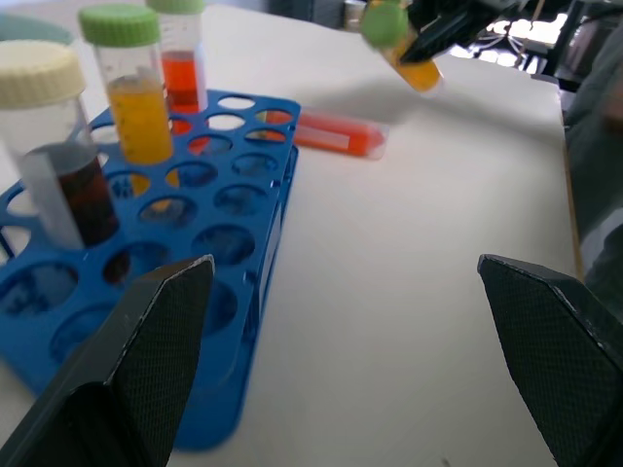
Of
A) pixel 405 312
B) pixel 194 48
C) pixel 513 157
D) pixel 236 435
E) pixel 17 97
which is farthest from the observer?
pixel 513 157

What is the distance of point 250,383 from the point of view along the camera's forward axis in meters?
0.17

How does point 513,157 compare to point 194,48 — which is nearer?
point 194,48

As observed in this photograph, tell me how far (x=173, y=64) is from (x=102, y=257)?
0.15 meters

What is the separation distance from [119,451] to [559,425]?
0.07 meters

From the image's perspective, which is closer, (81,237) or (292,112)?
(81,237)

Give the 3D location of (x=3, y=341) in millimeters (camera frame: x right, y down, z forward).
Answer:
(-110, 39, 135)

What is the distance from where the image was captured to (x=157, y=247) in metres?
0.18

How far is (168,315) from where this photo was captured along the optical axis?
73mm

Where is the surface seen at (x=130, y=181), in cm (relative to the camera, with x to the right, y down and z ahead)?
(-10.4, -3.0, 21.8)

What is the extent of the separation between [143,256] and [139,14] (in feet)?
0.38

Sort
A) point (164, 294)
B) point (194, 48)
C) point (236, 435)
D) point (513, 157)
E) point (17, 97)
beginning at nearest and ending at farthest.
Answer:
point (164, 294) < point (17, 97) < point (236, 435) < point (194, 48) < point (513, 157)

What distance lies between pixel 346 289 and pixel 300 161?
0.466 ft

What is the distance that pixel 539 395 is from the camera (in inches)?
2.96

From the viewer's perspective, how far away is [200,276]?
91 mm

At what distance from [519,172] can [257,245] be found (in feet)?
0.92

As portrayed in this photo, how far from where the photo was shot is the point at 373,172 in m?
0.32

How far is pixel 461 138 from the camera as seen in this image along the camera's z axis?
1.275 feet

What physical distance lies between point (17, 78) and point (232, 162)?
123 millimetres

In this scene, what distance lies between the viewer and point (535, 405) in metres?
0.08

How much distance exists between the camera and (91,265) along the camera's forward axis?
0.16 meters

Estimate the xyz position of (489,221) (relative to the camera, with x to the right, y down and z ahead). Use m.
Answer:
(0.131, -0.009, 0.287)
